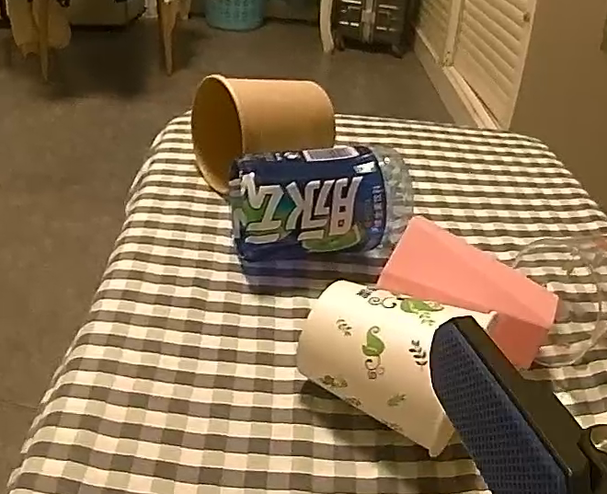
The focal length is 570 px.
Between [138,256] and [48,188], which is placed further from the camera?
[48,188]

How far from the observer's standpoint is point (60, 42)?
1.83 meters

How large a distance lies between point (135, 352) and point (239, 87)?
201 mm

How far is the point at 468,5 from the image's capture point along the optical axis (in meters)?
1.76

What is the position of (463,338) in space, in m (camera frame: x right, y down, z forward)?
(0.032, 0.019, 0.108)

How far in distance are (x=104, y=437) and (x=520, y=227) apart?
33.7 cm

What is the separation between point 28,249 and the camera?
3.578 feet

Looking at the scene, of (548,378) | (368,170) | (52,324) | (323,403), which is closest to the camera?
(323,403)

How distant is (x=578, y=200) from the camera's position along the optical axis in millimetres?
470

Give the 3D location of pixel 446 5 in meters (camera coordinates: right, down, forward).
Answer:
(0.572, -0.882, 1.964)

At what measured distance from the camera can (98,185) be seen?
1318mm

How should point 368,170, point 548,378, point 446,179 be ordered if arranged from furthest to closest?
point 446,179 → point 368,170 → point 548,378

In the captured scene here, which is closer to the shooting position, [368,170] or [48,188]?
[368,170]

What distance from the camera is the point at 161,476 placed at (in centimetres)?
23.3

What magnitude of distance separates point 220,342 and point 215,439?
63 mm

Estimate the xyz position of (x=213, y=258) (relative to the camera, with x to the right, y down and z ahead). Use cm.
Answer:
(-5.7, 0.8, 36.3)

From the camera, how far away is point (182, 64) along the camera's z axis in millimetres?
2038

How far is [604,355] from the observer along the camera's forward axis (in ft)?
1.04

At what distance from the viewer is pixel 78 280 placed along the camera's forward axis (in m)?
1.05

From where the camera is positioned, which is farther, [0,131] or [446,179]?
[0,131]

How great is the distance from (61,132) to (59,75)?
475 millimetres

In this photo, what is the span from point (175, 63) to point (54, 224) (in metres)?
1.08

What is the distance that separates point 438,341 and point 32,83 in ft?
6.63
